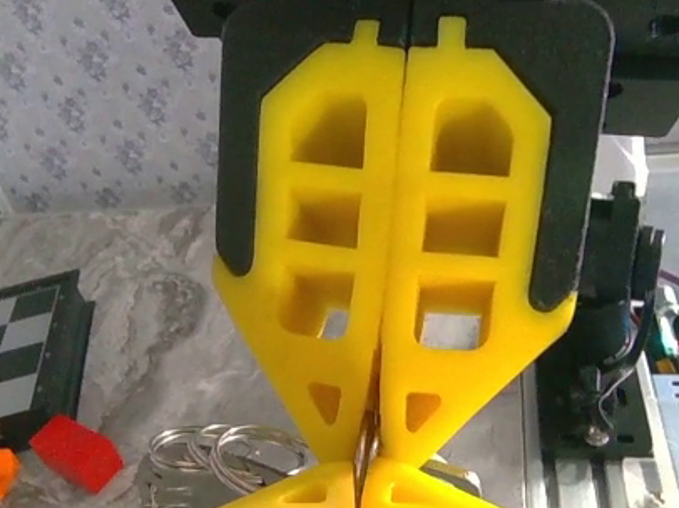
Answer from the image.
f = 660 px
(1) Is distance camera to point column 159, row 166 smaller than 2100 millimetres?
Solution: Yep
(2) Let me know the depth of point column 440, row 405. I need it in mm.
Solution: 91 millimetres
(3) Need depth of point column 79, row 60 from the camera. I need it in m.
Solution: 0.790 metres
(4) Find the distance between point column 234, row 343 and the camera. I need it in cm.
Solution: 56.9 centimetres
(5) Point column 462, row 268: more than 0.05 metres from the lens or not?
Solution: Yep
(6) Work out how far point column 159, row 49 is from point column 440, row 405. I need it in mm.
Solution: 752 millimetres
